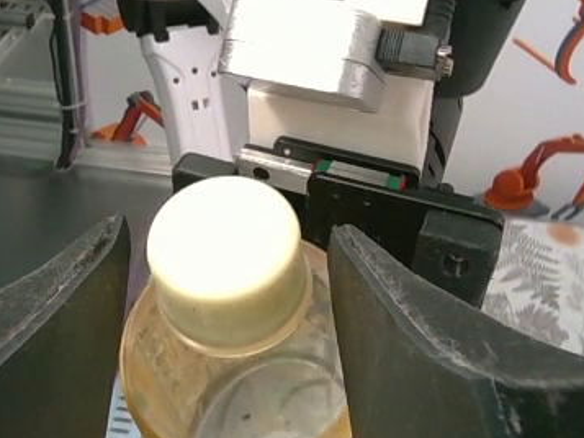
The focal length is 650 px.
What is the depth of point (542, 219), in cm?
93.5
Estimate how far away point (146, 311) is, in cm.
14.8
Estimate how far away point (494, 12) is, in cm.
23.0
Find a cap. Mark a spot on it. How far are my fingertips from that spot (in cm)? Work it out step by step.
Where the fingertips would meet: at (227, 237), depth ≈ 14.9 cm
Cap: at (224, 239), depth ≈ 12.3 cm
Forward = object depth - fingertip depth = 12.3 - 14.9 = -2.6 cm
Right of the fingertips ≈ 0.0 cm
Down from the fingertips ≈ -0.3 cm
Total distance = √(forward² + right² + down²) = √((-2.6)² + 0.0² + (-0.3)²) = 2.6 cm
